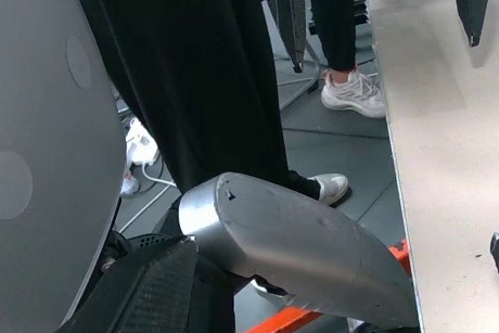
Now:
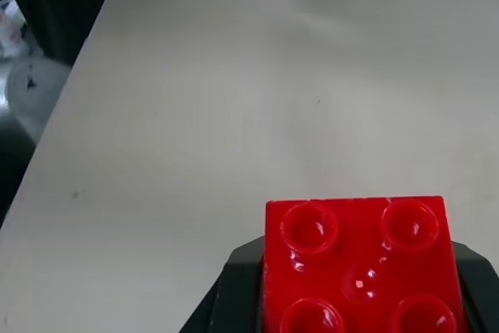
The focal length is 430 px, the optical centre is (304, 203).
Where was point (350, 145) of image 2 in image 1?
out of view
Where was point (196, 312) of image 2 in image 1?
on the gripper
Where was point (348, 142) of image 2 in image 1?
out of view
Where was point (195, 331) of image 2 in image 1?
on the gripper
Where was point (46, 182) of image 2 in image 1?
[436, 230]
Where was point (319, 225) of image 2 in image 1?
out of view
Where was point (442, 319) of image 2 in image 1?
out of view
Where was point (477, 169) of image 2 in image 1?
out of view
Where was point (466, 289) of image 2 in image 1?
on the gripper
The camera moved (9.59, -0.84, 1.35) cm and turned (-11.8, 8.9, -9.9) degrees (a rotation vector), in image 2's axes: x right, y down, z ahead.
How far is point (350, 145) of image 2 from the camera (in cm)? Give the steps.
In image 1: out of view, so can't triangulate
Estimated depth: about 12.4 cm
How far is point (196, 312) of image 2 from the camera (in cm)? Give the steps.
In image 1: it moves with the camera, so can't triangulate
Estimated depth: about 6.9 cm
